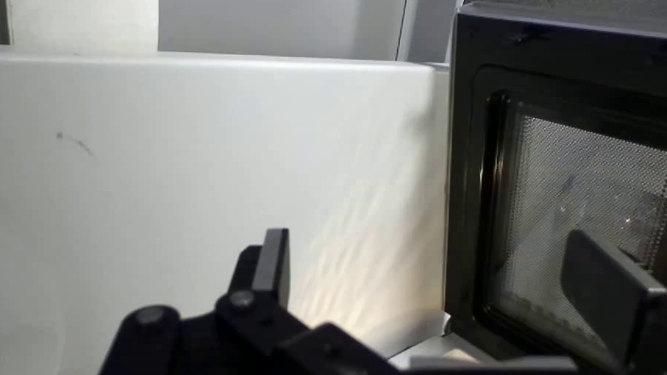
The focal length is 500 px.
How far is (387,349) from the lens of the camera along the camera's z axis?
21.35 inches

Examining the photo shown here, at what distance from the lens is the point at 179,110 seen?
287 millimetres

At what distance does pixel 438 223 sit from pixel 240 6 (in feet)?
0.98

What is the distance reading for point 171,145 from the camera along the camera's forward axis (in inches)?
11.48

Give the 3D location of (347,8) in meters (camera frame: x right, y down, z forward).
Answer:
(0.016, -0.211, 0.593)

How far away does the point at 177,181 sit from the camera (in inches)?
11.87

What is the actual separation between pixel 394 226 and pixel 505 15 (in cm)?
20.3

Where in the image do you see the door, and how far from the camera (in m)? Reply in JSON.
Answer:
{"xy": [476, 215], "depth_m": 0.481}

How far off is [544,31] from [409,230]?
0.708ft

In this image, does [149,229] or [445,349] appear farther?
[445,349]

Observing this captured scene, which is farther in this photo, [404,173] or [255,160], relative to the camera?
[404,173]

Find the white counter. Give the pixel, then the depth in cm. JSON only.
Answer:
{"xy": [192, 142], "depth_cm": 30.0}

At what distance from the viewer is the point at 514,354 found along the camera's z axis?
51.9cm

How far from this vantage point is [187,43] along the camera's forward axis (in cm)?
47.2

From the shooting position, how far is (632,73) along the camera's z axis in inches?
13.04

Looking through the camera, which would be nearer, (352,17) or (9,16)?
(9,16)

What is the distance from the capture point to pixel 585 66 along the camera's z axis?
1.148ft

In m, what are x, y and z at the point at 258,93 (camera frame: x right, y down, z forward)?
(-0.048, -0.060, 0.319)

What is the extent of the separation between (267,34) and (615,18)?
0.32 m
